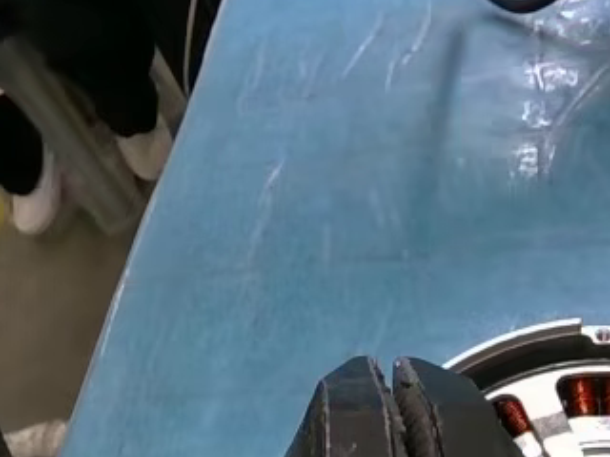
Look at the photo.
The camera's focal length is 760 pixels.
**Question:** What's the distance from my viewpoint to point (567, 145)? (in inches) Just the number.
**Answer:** 8.8

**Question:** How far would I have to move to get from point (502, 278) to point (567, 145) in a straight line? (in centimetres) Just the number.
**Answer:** 5.2

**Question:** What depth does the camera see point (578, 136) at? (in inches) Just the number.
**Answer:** 8.9

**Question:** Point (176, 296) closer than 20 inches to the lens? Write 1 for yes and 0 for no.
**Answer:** 1

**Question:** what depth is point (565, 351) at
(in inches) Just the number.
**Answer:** 5.6

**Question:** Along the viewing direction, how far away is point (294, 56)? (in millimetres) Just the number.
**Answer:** 296

